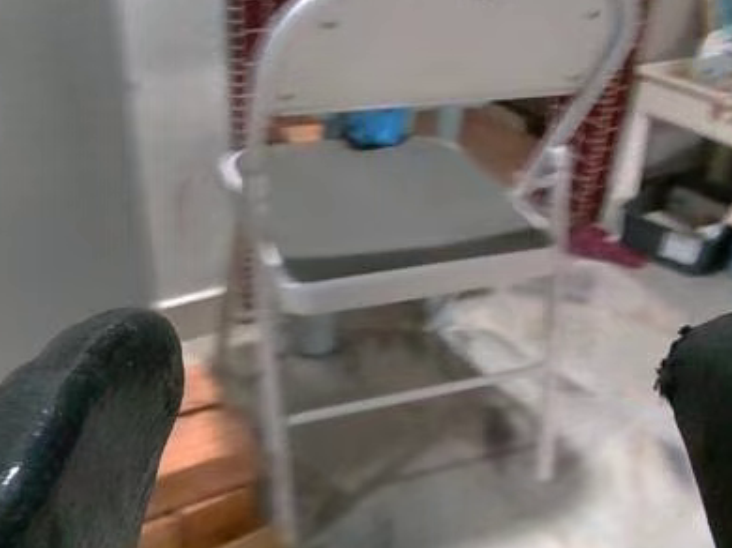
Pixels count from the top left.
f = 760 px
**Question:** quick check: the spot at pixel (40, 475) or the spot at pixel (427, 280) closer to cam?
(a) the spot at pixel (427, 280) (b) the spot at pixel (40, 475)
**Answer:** b

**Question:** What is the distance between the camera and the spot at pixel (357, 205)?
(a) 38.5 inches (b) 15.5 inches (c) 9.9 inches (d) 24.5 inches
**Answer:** a

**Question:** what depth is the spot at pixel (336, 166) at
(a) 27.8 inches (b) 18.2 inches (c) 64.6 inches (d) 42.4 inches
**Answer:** d

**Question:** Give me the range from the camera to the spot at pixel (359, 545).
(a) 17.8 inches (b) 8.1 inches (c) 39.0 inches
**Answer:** c

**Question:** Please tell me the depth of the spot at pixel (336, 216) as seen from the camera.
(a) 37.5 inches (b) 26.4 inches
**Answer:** a

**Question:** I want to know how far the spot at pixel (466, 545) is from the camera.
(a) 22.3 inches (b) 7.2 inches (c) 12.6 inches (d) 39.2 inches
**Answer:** d

